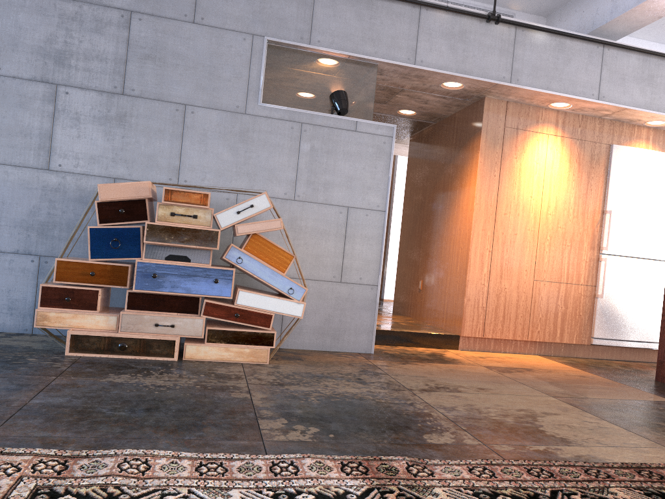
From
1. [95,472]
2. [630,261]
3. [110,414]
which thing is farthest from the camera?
[630,261]

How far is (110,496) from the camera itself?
1853 mm

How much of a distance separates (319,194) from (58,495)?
12.1ft

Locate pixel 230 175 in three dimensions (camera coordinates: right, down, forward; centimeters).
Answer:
(-110, -76, 500)

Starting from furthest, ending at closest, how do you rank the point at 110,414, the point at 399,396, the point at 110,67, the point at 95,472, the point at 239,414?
the point at 110,67, the point at 399,396, the point at 239,414, the point at 110,414, the point at 95,472

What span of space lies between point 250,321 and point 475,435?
199 centimetres

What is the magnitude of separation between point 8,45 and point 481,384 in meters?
4.57

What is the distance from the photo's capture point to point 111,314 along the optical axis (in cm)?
412

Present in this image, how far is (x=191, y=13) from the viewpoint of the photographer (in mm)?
4889

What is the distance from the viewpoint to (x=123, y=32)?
15.6ft

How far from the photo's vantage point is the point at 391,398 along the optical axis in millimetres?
3656

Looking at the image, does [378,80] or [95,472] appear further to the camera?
[378,80]

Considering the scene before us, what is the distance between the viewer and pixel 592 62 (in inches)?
231

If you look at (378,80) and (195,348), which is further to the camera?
(378,80)

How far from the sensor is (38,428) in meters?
2.47

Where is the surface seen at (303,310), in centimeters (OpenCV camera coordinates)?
(-41, 38, 446)

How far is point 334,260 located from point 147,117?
2.00 meters

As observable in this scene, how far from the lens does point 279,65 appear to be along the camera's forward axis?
5191 millimetres

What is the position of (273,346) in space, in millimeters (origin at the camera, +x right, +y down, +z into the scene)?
(-636, 646, 4396)

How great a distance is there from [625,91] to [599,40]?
61cm

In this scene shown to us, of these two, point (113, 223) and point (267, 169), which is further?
point (267, 169)

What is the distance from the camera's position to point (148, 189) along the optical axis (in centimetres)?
417

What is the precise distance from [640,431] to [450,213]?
3.66 m
